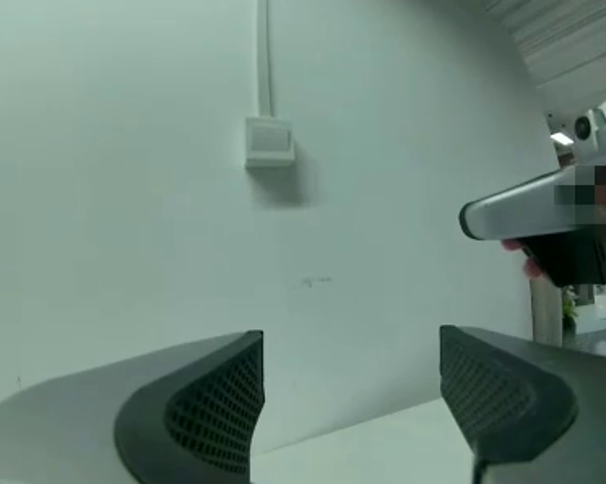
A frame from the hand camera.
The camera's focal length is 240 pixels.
In the real scene, point 143,288 and point 367,116 are separated by 55.4 cm, point to point.
In the real scene, point 434,210 and point 212,348 are separated by 61.2 cm, point to point.
In the real scene, point 333,301 and point 436,289 are separated by 28.3 cm, point to point.
The distance between the lens and point 367,116 is 51.1 cm.
Along the camera's viewing axis, point 333,301 is 45.6 cm out.
Along the camera's viewing axis, point 556,101 is 169.9 cm out.
Measured from the camera, point 434,210 is 56.0 cm away.
